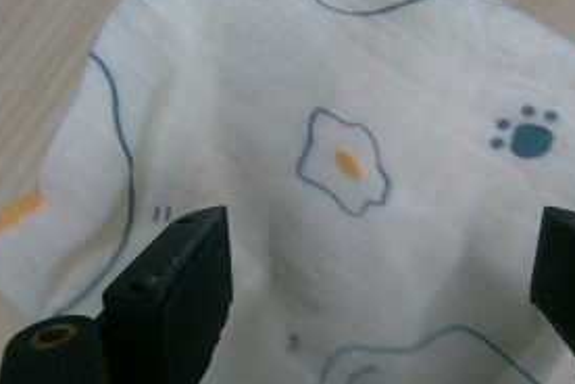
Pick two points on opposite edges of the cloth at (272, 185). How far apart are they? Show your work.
Real size ~ 15.3 cm
Edges: (82, 83), (552, 336)
Apparent size = sqrt((552 - 82)**2 + (336 - 83)**2) = 534 px
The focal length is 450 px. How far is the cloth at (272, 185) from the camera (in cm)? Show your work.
Depth = focal length * real size / apparent size = 450 * 15.3 / 534 = 12.9 cm
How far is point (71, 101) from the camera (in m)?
0.145
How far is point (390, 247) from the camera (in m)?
0.124
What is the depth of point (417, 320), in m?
0.120
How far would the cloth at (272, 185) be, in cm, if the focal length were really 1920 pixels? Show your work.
Depth = focal length * real size / apparent size = 1920 * 15.3 / 534 = 55.0 cm
